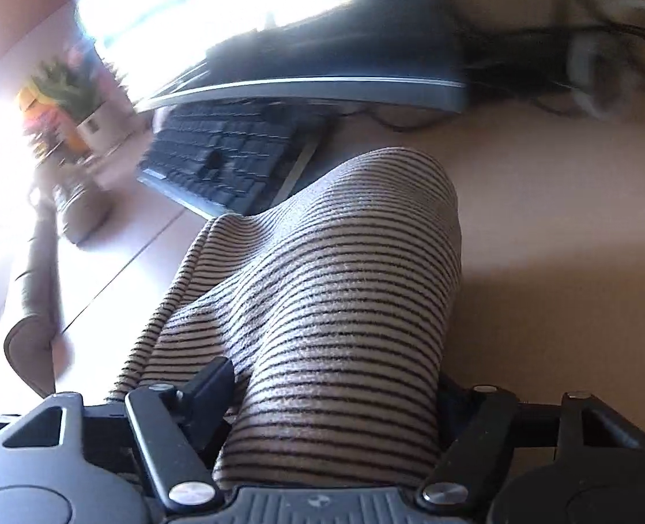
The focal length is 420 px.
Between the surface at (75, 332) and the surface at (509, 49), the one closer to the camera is the surface at (509, 49).
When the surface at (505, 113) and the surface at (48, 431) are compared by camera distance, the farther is the surface at (505, 113).
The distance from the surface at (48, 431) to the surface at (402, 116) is 38.9 cm.
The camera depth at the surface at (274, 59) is 28.1 cm.
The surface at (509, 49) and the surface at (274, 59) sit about 19.2 cm from each other.
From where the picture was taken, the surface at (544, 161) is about 26.6 cm away.
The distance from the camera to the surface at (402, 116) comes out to 39.1 cm.
